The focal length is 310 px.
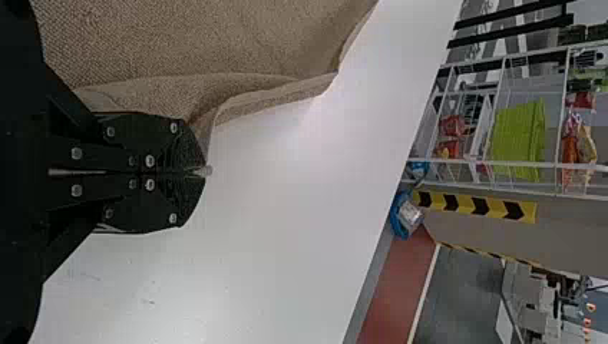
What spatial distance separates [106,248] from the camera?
195 millimetres

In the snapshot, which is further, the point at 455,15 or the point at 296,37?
the point at 455,15

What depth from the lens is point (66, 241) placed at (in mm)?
120

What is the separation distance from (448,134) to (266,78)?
1649mm

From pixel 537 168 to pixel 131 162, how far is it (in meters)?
1.741

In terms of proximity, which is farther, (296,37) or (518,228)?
(518,228)

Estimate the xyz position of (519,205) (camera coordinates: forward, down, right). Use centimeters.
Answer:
(189.0, 21.4, 129.2)

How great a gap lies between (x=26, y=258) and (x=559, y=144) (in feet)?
5.643

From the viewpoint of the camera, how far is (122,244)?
202mm

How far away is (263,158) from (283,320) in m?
0.167

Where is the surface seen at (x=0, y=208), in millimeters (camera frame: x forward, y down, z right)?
(82, 10, -82)

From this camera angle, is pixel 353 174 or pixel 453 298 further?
pixel 453 298

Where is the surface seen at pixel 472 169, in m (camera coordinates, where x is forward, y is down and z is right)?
(2.003, -0.005, 1.058)

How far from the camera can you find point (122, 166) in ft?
0.450

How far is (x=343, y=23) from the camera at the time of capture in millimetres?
345

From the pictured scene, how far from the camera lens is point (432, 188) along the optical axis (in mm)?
2267

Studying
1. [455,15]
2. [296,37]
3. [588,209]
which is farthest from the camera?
[588,209]

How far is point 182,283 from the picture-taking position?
0.234 m

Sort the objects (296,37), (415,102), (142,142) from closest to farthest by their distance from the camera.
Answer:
(142,142)
(296,37)
(415,102)

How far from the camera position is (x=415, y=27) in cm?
49.7

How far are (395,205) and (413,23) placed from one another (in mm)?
1749

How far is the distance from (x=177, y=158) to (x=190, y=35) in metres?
0.107

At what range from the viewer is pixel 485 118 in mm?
2080
